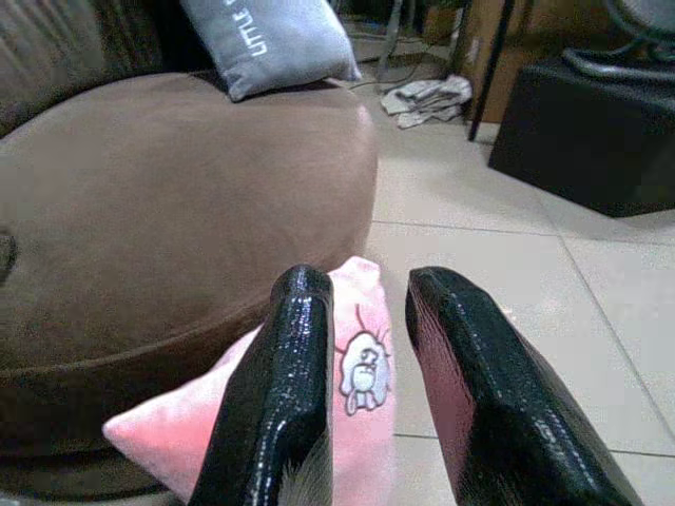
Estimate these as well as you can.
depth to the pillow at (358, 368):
37 centimeters.
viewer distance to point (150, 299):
37 centimeters.
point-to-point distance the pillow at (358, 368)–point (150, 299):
19 centimeters.
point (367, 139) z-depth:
62 centimeters.
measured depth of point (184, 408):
30 centimeters.
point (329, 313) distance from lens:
8 centimeters.
